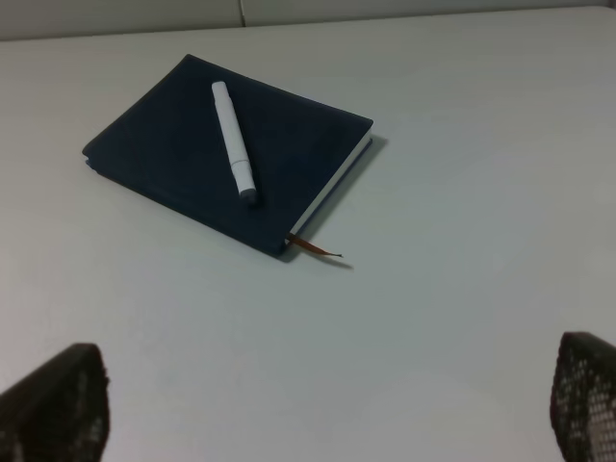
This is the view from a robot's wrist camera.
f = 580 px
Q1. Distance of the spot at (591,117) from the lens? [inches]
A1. 21.4

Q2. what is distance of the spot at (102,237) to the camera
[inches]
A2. 18.9

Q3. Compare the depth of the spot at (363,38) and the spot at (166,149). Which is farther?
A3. spot at (363,38)

